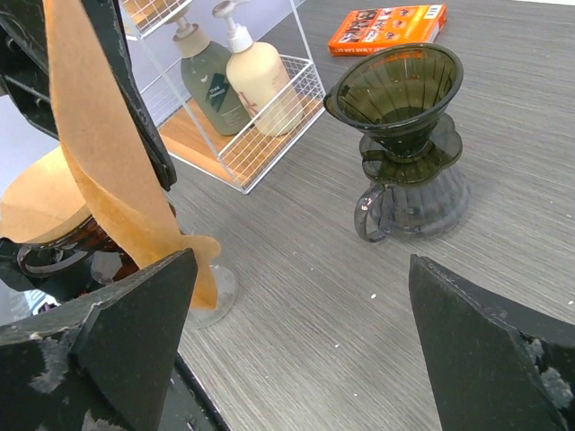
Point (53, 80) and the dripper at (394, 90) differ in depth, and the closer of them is point (53, 80).
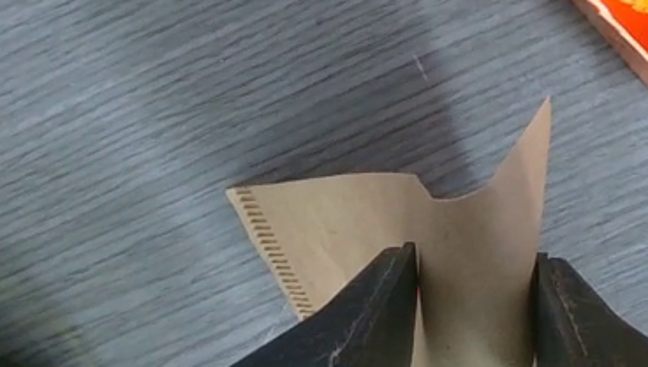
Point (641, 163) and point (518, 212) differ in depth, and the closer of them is point (518, 212).
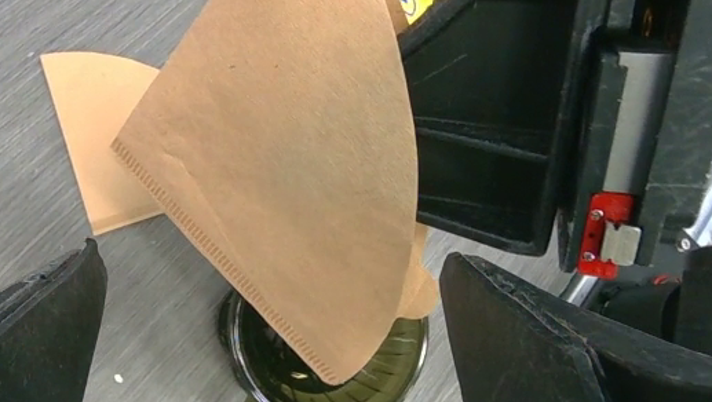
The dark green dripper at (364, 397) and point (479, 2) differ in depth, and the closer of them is point (479, 2).
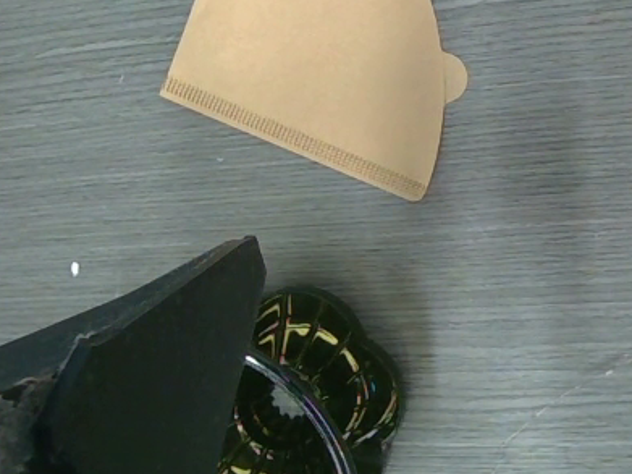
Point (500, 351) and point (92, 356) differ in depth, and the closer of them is point (92, 356).
